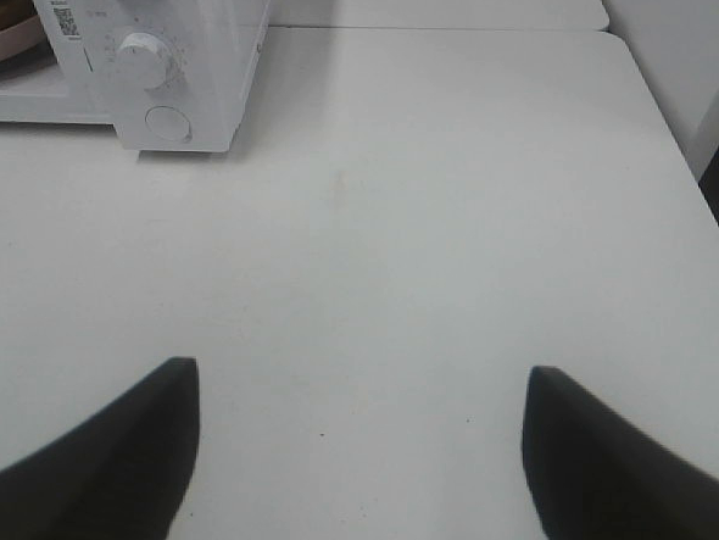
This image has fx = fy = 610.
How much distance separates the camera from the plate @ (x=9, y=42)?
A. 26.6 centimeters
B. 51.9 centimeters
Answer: B
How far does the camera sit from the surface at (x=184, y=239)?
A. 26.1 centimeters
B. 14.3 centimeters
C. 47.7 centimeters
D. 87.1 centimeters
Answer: C
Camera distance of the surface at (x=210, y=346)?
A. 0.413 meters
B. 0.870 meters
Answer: A
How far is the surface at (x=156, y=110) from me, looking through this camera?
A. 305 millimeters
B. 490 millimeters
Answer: B
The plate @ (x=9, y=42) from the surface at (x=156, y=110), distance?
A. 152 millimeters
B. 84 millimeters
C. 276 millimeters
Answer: A
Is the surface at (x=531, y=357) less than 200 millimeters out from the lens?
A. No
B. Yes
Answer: A
